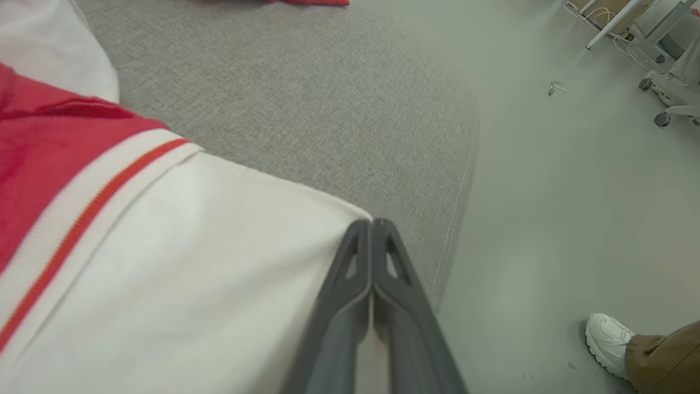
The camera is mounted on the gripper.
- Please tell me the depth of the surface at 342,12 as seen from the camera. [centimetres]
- It's 32.9 centimetres away.
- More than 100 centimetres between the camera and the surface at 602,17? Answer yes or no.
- Yes.
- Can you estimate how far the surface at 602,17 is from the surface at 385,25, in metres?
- I'd say 2.739 metres.
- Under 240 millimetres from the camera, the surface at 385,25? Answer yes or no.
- No.
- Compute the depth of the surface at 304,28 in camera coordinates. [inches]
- 11.2 inches or so.
